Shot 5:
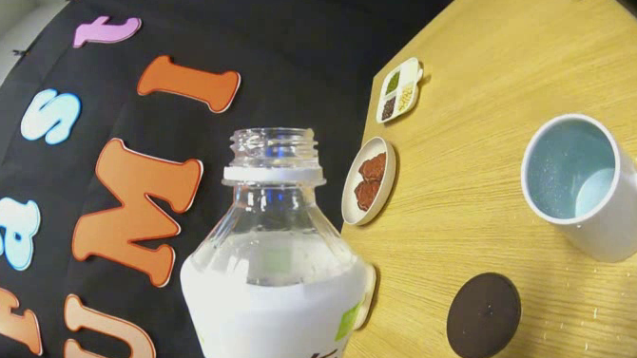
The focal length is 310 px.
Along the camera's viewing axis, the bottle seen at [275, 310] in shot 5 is 72mm out.
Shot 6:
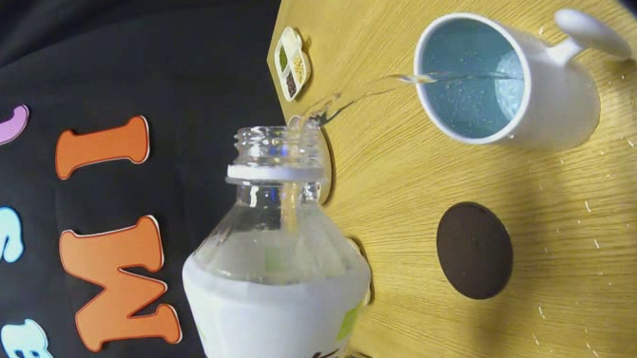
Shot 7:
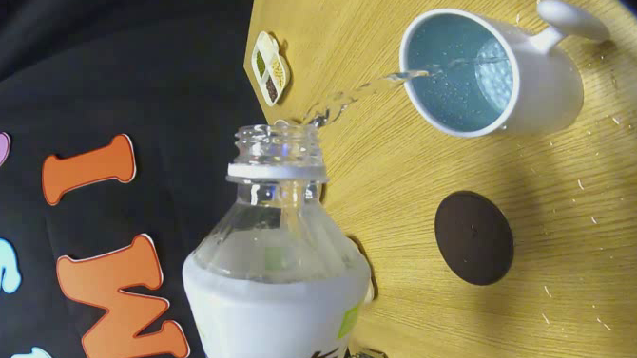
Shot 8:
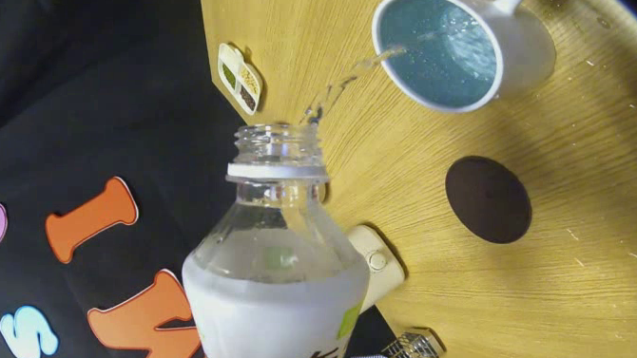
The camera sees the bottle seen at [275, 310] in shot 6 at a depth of 73mm.
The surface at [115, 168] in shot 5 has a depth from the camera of 691mm.
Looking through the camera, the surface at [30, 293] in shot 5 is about 543mm away.
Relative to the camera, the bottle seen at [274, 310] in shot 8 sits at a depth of 72mm.
